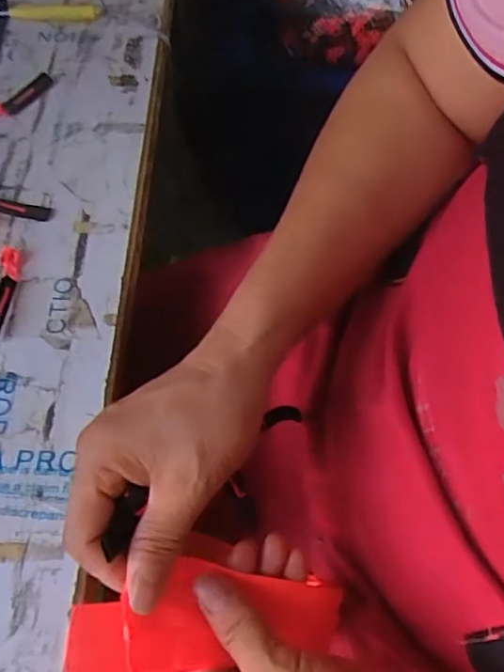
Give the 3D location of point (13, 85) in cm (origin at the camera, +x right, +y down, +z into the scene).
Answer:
(-19.3, -20.3, 49.1)

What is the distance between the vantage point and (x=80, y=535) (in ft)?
0.86

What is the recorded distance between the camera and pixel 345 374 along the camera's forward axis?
356mm

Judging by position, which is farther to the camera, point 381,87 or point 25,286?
point 25,286

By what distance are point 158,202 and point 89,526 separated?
0.58m

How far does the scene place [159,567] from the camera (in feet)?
0.86

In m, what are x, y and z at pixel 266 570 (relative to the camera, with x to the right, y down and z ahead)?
(0.008, 0.118, 0.294)

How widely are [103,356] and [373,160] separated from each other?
0.21m

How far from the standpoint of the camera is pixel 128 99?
48.0 centimetres

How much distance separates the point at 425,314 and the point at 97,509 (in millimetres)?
187

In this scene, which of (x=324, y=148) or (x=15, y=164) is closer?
(x=324, y=148)

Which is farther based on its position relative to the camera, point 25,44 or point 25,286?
point 25,44

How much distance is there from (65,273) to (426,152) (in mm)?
249

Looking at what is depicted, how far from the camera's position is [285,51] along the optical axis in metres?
0.73

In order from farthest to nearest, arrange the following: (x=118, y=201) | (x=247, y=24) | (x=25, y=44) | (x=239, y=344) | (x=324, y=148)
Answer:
(x=247, y=24) → (x=25, y=44) → (x=118, y=201) → (x=324, y=148) → (x=239, y=344)

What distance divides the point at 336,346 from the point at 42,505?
20.0 centimetres

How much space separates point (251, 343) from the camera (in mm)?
281

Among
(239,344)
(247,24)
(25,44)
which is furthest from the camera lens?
(247,24)

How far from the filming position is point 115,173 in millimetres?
450

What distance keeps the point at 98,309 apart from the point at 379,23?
0.50 meters

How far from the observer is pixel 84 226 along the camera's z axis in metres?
0.43

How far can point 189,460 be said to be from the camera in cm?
26.3

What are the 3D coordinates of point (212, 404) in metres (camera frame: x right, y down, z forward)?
(-0.018, 0.031, 0.268)
